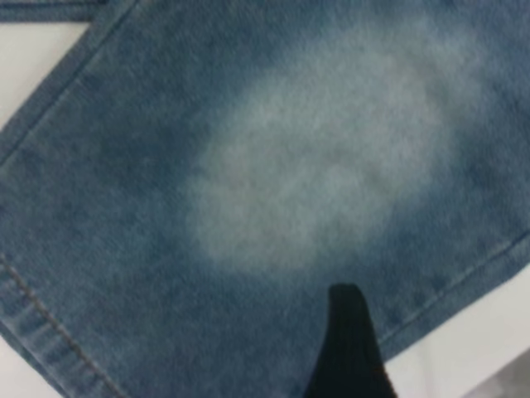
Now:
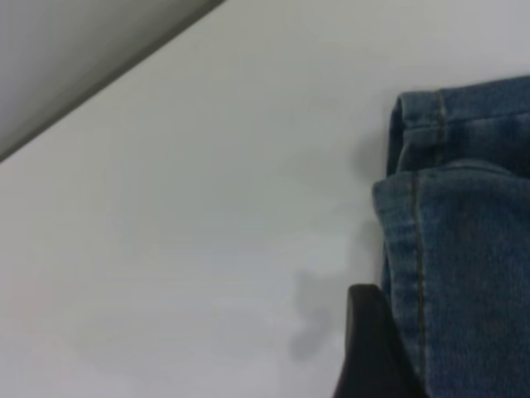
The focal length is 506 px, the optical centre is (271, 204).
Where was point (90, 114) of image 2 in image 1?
out of view
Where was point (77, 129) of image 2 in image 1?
out of view
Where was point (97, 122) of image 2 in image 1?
out of view
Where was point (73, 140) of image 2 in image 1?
out of view
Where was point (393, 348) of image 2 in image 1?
on the gripper
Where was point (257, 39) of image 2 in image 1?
out of view
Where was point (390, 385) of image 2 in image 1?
on the gripper
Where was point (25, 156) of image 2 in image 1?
out of view
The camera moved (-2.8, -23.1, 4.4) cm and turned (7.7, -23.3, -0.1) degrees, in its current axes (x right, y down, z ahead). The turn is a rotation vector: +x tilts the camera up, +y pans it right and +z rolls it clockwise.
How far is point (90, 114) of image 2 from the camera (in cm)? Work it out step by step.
Same point in image 1: out of view, so can't triangulate
Depth by eye ≈ 31.0 cm
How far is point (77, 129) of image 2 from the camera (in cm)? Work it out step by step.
Same point in image 1: out of view, so can't triangulate
Depth by eye ≈ 31.3 cm
